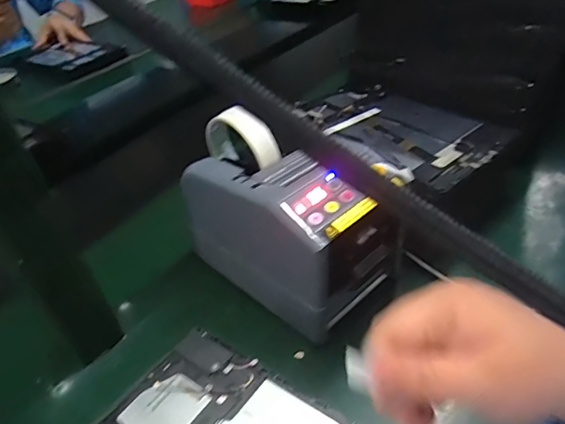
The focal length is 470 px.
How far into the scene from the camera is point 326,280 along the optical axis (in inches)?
13.47

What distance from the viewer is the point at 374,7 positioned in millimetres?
567

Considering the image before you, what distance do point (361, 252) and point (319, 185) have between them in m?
0.061

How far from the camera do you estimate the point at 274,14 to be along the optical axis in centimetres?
140.6

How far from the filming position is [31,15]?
4.853ft

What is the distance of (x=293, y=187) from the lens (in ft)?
1.144

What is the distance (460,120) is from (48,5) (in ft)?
4.674

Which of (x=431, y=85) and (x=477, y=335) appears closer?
(x=477, y=335)

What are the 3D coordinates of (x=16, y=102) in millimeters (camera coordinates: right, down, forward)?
(-669, -277, 1220)

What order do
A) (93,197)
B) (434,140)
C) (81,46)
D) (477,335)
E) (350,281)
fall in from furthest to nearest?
(93,197)
(81,46)
(434,140)
(350,281)
(477,335)

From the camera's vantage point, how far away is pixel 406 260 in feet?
1.462

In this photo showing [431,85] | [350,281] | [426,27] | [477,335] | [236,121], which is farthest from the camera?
[431,85]

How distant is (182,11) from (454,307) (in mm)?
1548

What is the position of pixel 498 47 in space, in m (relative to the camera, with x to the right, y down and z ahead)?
(0.238, -0.181, 0.508)

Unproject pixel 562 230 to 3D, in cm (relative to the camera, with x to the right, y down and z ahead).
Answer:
(29.1, 2.0, 47.6)

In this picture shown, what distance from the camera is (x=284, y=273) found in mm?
367

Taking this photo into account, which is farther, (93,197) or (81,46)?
(93,197)

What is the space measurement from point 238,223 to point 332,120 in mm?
223

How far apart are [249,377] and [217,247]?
6.73 inches

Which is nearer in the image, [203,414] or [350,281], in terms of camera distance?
[203,414]

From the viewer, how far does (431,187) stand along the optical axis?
41.6 cm

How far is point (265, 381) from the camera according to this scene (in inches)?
11.34

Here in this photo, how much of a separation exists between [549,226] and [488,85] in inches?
7.05
